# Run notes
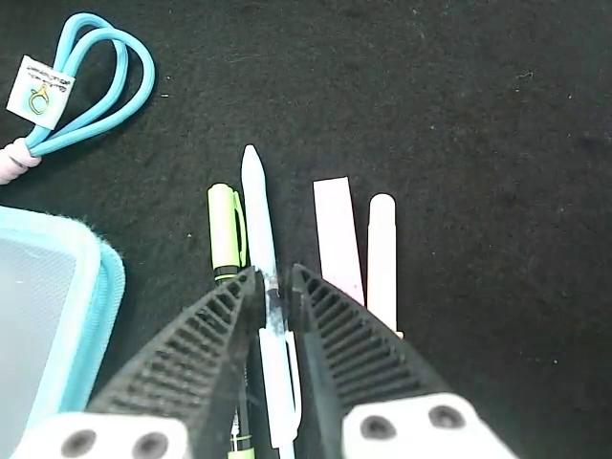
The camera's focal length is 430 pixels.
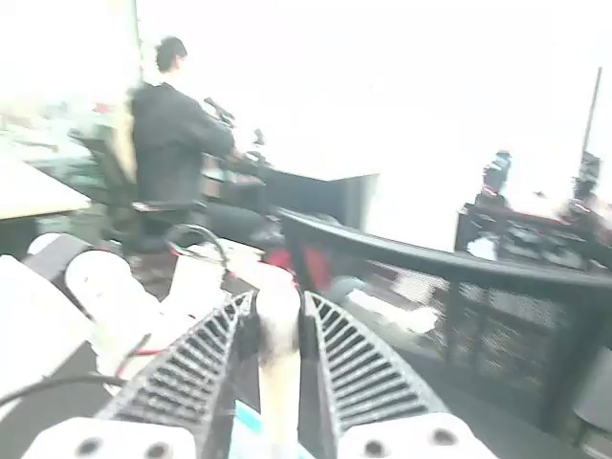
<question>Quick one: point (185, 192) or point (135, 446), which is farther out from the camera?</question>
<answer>point (185, 192)</answer>
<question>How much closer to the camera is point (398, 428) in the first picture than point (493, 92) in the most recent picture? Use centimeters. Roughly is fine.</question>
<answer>188 cm</answer>
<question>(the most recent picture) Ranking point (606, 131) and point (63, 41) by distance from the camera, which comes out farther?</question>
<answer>point (63, 41)</answer>
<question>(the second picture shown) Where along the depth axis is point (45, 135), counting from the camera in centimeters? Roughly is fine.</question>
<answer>273 cm</answer>
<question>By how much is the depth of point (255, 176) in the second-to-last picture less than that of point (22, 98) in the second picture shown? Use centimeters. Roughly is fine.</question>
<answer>241 cm</answer>
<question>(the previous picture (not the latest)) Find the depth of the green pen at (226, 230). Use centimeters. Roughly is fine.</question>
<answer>20 cm</answer>
